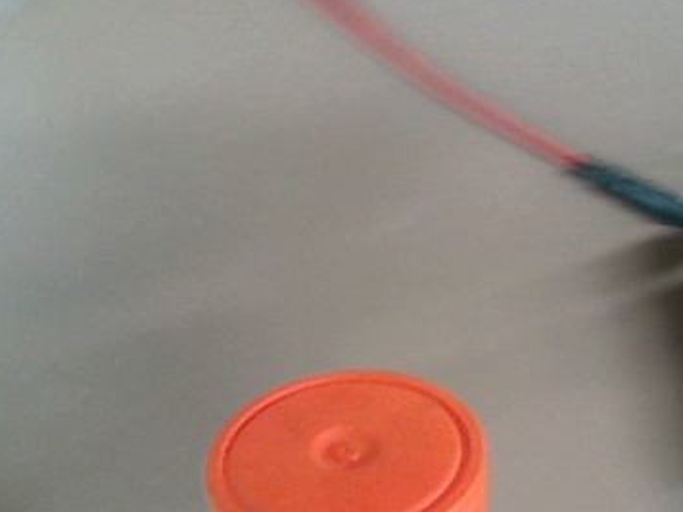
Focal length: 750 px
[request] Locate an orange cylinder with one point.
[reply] (346, 489)
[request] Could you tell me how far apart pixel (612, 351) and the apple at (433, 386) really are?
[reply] not found
